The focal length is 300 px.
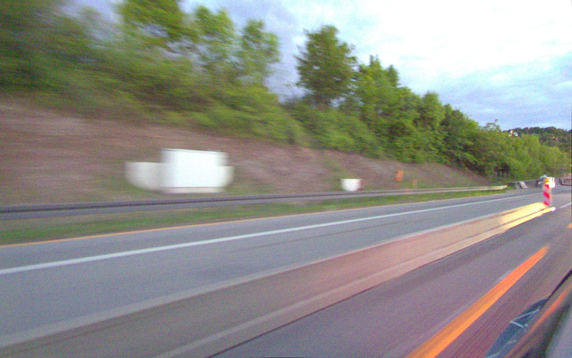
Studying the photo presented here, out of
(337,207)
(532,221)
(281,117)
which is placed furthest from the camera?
(281,117)

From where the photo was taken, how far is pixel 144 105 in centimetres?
1946

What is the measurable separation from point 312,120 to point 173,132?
46.8ft

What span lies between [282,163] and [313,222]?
35.8 ft

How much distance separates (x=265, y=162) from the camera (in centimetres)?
1943

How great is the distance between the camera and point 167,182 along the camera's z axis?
13.1 m

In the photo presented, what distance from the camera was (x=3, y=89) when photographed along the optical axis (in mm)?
14811

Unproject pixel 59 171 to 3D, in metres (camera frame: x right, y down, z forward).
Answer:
(-8.74, -0.14, 11.61)

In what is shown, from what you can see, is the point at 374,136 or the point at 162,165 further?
the point at 374,136

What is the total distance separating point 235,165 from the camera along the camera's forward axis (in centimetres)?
1772

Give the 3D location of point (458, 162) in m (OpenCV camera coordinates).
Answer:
(27.46, -2.01, 45.94)

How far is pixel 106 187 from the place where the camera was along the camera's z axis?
38.6 feet

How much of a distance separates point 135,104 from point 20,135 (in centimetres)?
725

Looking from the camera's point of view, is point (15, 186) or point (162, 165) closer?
point (15, 186)

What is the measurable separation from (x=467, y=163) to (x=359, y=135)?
26343 millimetres

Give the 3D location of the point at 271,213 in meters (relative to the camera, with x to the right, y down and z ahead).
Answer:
(-0.40, 1.38, 11.24)

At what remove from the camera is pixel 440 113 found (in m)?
38.6

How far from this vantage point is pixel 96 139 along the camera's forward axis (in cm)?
1465

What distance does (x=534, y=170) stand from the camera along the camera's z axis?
55.9 metres

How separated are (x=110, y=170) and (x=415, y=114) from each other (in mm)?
34261

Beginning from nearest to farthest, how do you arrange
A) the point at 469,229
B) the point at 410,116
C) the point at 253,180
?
the point at 469,229
the point at 253,180
the point at 410,116

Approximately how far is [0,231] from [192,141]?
11209 mm

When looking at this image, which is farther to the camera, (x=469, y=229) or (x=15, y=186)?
(x=15, y=186)
